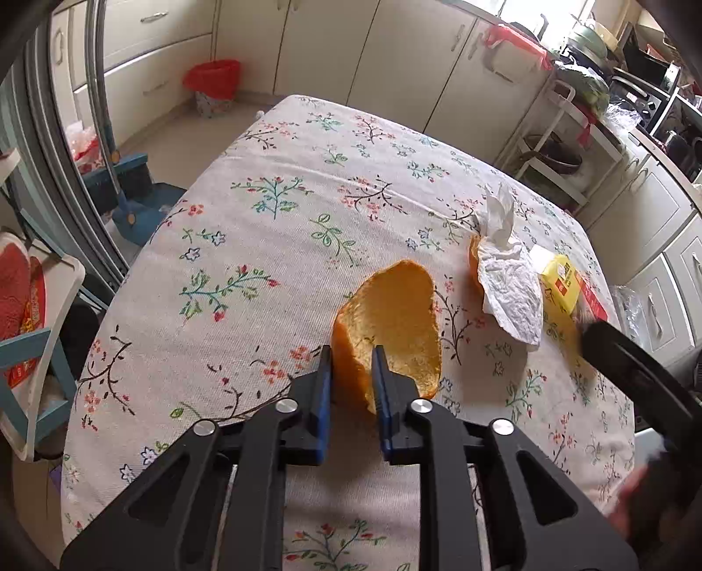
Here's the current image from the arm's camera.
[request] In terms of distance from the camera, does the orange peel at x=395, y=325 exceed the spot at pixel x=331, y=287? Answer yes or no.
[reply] No
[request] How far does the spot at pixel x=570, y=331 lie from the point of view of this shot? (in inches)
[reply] 6.9 in
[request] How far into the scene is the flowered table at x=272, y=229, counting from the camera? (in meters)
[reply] 0.159 m
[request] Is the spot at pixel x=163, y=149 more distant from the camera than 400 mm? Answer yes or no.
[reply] Yes
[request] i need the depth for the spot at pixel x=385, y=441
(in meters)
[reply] 0.068 m
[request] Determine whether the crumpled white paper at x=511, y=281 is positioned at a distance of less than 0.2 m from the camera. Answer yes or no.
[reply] Yes
